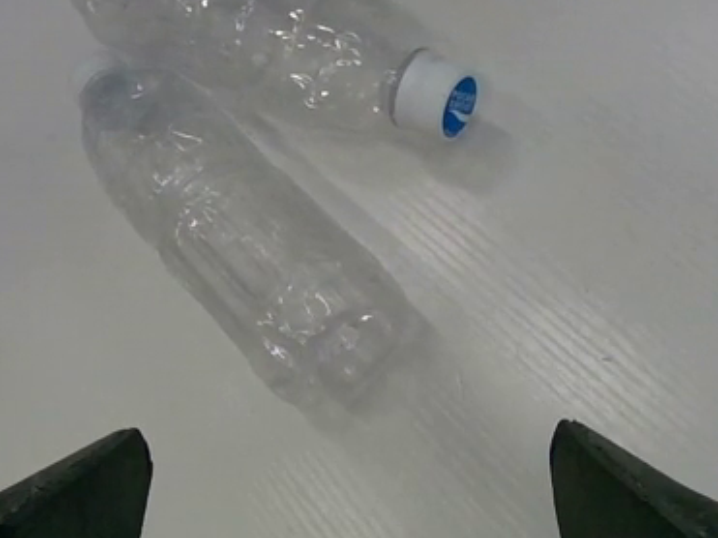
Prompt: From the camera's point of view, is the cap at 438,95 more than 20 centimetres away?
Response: Yep

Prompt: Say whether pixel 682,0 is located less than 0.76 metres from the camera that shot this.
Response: Yep

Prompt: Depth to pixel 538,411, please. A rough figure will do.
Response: Estimated at 0.28 metres.

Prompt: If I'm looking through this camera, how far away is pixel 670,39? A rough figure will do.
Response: About 0.31 metres.

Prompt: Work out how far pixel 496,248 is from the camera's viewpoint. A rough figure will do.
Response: 0.31 metres or so.

